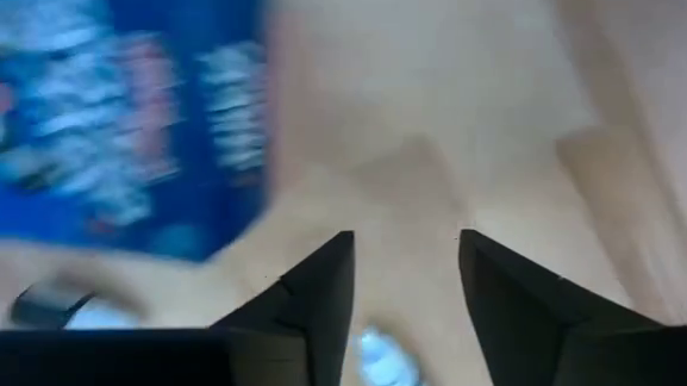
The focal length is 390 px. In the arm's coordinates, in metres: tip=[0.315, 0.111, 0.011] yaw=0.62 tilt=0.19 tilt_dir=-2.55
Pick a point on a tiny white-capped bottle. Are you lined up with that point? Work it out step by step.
Tiny white-capped bottle: pixel (387, 366)
Going straight down, the gripper lands at: (423, 220)
Error right in the image ≈ -0.011 m
Error up in the image ≈ -0.062 m
Image right, in the arm's axes = (cos(yaw), sin(yaw)) = (cos(0.62), sin(0.62)) = (0.814, 0.581)
Image up, in the arm's axes = (-sin(yaw), cos(yaw)) = (-0.581, 0.814)
Move = error right × image right + error up × image up = -0.011 × (0.814, 0.581) + (-0.062) × (-0.581, 0.814) = (0.027, -0.057) m
New position = tip + move = (0.315, 0.111) + (0.027, -0.057) = (0.342, 0.054) m
Distance to move = √(0.027² + (-0.057)²) = 0.063 m
Lined up (within 0.02 m)? 0.063 ≥ 0.02, so no
